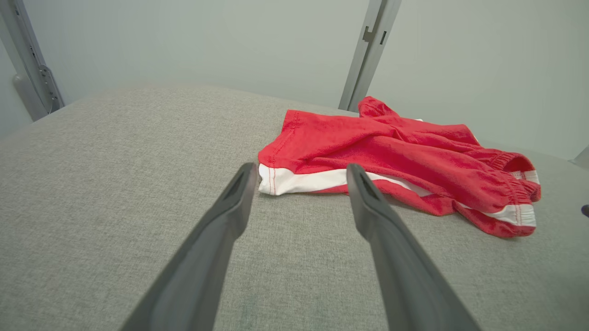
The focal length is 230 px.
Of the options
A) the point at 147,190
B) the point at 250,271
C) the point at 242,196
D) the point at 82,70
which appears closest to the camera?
the point at 242,196

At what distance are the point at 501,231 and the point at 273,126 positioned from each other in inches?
11.67

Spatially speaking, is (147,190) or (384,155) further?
(384,155)

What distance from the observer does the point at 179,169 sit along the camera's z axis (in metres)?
0.232

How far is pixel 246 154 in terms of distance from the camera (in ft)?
0.882

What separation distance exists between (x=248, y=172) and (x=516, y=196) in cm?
28.1

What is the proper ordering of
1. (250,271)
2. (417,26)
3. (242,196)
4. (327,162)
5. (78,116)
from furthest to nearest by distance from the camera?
(417,26) > (78,116) > (327,162) > (250,271) > (242,196)

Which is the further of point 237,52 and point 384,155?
point 237,52

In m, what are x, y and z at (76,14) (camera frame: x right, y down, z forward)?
(-0.622, -0.402, 0.587)

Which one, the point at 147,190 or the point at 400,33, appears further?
the point at 400,33

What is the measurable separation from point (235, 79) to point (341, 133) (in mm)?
530

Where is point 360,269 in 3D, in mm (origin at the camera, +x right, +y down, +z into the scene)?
(53, 93, 183)

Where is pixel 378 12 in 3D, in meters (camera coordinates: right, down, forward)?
(0.225, -0.392, 0.600)

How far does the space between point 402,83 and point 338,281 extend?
2.275 ft

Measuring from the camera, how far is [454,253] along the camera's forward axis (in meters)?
0.207

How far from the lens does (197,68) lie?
0.679m

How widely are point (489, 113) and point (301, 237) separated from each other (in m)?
0.888

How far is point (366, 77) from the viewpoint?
69.5 centimetres

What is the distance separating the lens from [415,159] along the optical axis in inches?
9.71

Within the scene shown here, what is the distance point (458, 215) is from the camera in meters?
0.244

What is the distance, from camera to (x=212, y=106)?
355 millimetres

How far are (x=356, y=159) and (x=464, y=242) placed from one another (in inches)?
5.38

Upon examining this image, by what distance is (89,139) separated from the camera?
9.87 inches
